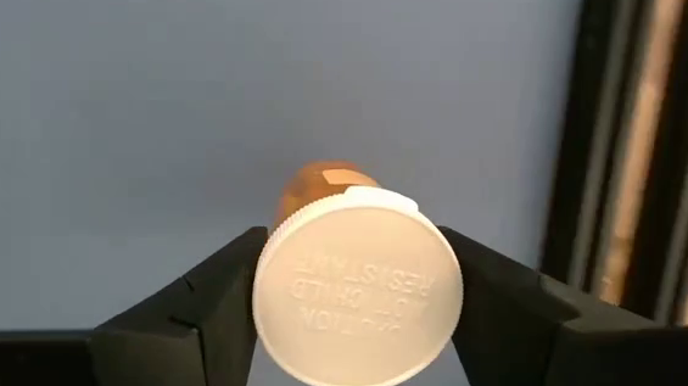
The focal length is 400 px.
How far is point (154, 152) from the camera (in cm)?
15.8
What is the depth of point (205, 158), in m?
0.162
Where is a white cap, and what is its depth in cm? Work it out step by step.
Position in the image: (358, 285)
Endpoints: (263, 249), (456, 325)
Size in the image = sqrt((456 - 263)^2 + (325 - 249)^2) = 207 px
Real size ≈ 4.4 cm
Depth = focal length * real size / size in the image = 400 * 4.4 / 207 = 8.5 cm
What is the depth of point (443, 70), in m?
0.173
